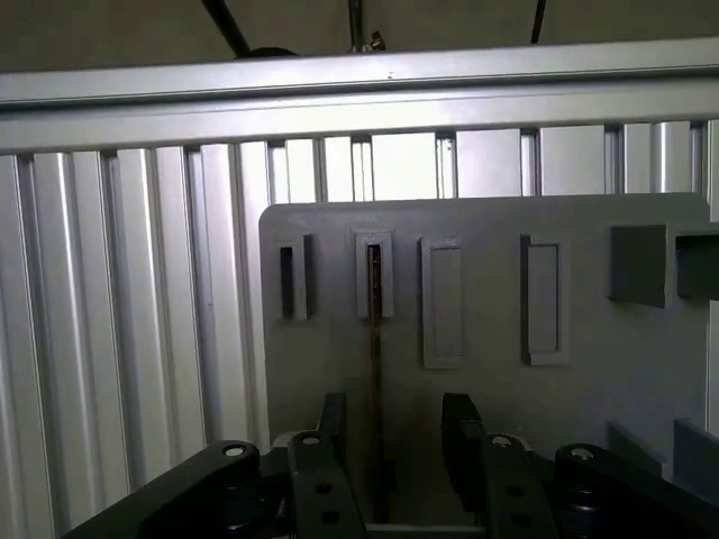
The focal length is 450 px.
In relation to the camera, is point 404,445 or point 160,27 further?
point 160,27

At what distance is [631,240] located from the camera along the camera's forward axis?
18.5 cm

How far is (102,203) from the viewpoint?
20.9cm

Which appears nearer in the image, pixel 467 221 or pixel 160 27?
pixel 467 221

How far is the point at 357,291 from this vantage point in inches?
7.59

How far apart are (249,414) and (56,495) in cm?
10.7

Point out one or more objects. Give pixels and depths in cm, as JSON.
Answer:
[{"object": "grey fixture tray", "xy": [585, 404], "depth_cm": 20.7}]

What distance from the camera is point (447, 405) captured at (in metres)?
0.143

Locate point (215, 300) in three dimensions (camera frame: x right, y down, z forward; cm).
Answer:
(-6.9, 1.2, 21.1)

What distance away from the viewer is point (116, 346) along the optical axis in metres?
0.213

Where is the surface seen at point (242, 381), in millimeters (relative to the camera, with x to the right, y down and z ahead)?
(-57, 52, 214)

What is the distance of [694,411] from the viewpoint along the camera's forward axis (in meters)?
0.208

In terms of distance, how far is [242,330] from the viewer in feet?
0.696

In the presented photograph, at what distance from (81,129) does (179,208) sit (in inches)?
2.30

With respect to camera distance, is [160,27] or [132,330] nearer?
[132,330]

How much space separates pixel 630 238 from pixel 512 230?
48 millimetres

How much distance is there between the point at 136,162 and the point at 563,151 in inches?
7.88

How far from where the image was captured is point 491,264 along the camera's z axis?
0.200 meters
